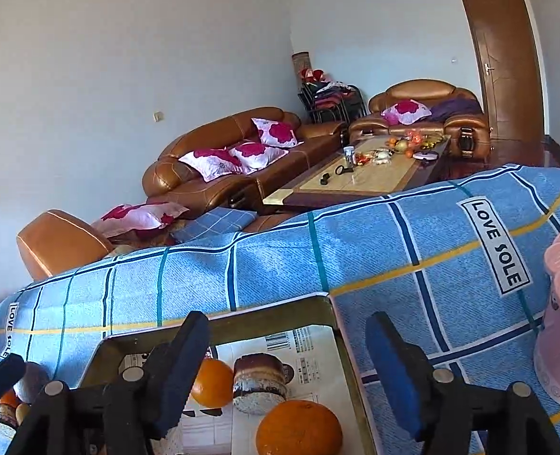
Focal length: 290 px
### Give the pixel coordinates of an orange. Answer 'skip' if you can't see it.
(299, 438)

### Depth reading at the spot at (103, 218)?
5.0 feet

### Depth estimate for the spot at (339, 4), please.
10.5 feet

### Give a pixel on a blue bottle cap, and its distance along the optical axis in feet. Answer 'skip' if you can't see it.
skip

